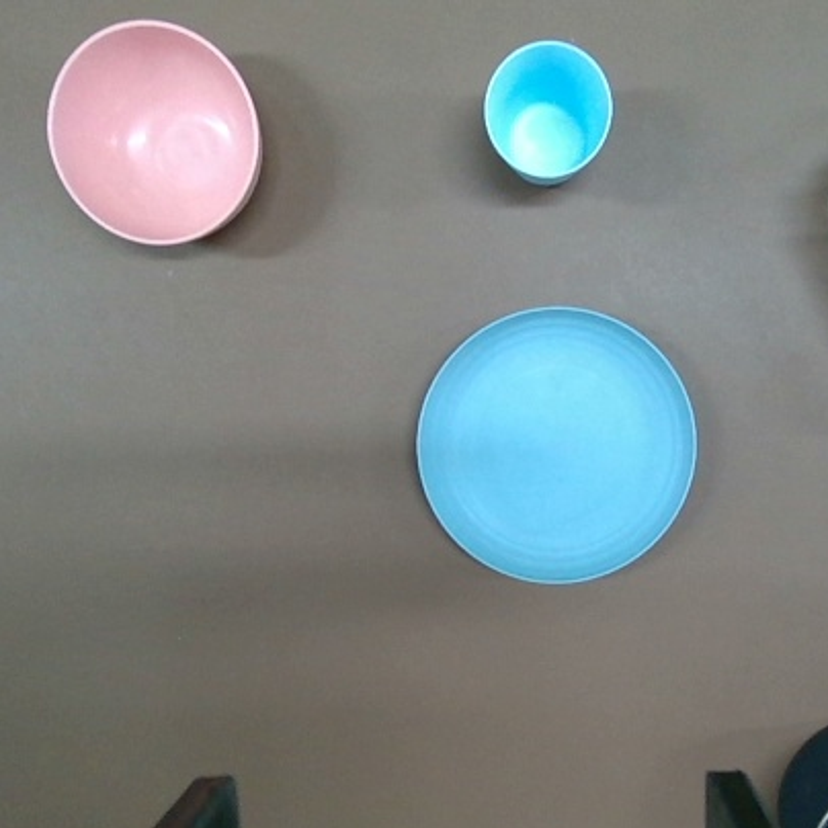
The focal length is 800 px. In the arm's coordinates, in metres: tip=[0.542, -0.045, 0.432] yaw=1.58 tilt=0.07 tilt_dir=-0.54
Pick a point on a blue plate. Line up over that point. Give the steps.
Blue plate: at (556, 429)
Going straight down, the gripper lands at: (529, 471)
Offset right in the image ≈ 0.020 m
Offset up in the image ≈ 0.032 m
Image right, in the arm's axes = (cos(yaw), sin(yaw)) = (cos(1.58), sin(1.58)) = (-0.009, 1.000)
Image up, in the arm's axes = (-sin(yaw), cos(yaw)) = (-1.000, -0.009)
Move = offset right × image right + offset up × image up = 0.020 × (-0.009, 1.000) + 0.032 × (-1.000, -0.009) = (-0.032, 0.020) m
Target = tip + move = (0.542, -0.045) + (-0.032, 0.020) = (0.510, -0.025) m
Distance to move = √((-0.032)² + 0.020²) = 0.038 m
Already lined up (within 0.02 m)? 0.038 ≥ 0.02, so no
